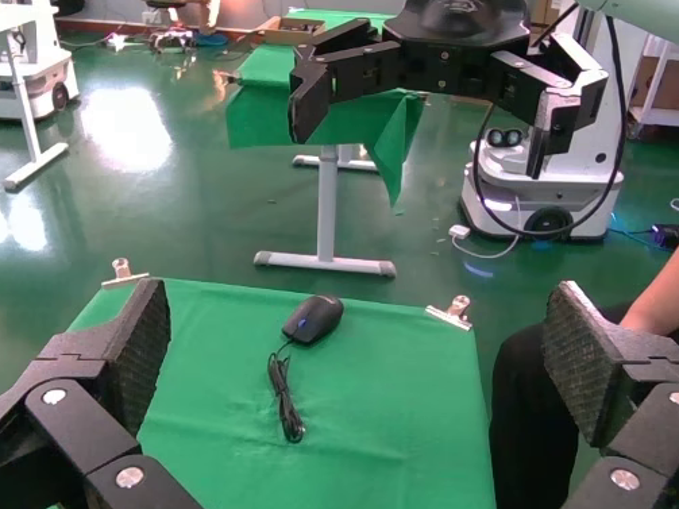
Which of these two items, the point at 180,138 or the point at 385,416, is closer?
the point at 385,416

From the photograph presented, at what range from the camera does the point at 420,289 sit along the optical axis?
232.3 cm

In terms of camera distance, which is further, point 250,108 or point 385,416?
point 250,108

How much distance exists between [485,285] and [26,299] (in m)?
1.827

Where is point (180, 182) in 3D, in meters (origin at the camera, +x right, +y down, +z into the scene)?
(-0.871, -0.388, 3.183)

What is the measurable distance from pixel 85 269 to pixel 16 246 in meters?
0.398

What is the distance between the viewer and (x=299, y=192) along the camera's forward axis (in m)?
3.174

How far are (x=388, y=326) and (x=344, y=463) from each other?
0.268 m

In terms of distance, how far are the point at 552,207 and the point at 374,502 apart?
84.09 inches

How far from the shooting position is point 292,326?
2.783ft

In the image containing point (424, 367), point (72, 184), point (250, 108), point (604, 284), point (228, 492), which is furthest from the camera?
point (72, 184)

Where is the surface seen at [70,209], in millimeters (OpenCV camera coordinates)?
(-1336, -221, 2873)

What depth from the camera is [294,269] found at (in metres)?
2.390

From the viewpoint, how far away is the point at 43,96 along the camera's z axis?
3756 mm

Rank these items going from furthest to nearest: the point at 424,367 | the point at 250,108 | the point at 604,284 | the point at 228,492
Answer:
the point at 604,284, the point at 250,108, the point at 424,367, the point at 228,492

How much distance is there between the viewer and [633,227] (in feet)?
9.609

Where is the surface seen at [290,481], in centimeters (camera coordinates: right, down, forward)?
(-5.5, 25.5, 65.0)

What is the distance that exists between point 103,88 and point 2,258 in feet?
7.881

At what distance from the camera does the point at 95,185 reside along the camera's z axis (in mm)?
3111

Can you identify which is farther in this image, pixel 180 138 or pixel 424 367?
pixel 180 138

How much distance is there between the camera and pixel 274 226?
2828mm

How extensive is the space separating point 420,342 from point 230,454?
331 mm

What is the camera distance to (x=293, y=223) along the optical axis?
285.3 cm
